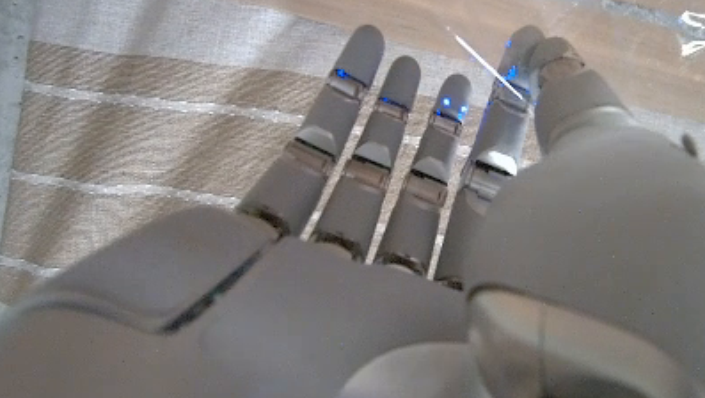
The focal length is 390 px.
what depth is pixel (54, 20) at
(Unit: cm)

The camera is 51.7 cm from pixel (54, 20).

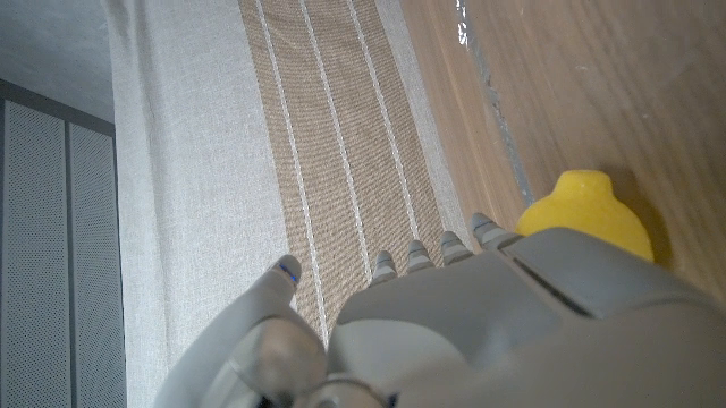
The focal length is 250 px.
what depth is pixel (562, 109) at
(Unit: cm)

The camera is 15.9 cm from pixel (562, 109).

